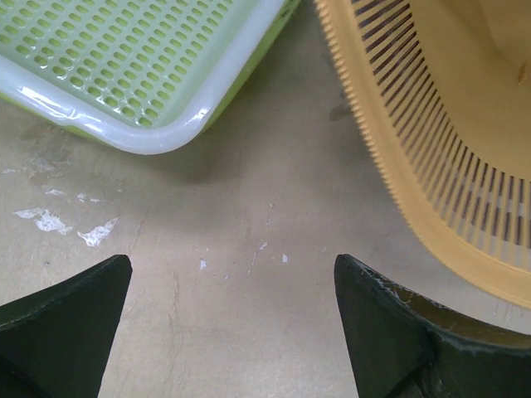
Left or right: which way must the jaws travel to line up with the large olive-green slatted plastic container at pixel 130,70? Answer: left
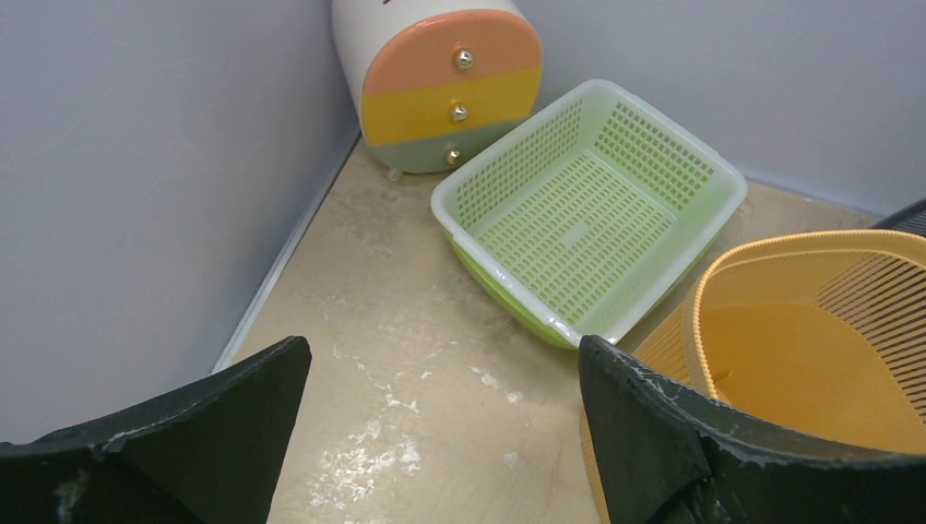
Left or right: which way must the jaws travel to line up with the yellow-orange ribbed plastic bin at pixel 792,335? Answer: right
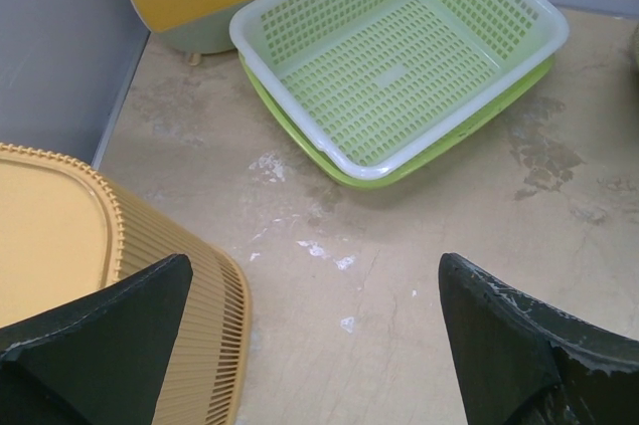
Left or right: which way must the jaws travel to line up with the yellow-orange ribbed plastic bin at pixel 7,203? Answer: left
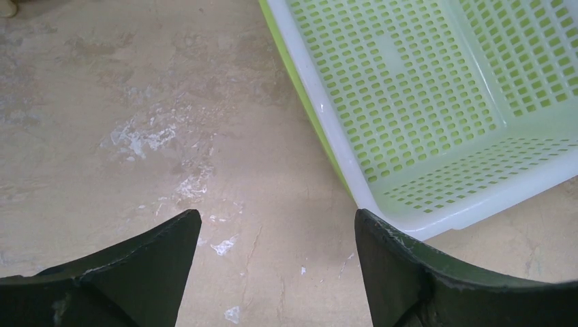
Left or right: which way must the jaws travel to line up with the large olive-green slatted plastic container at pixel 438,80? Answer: right
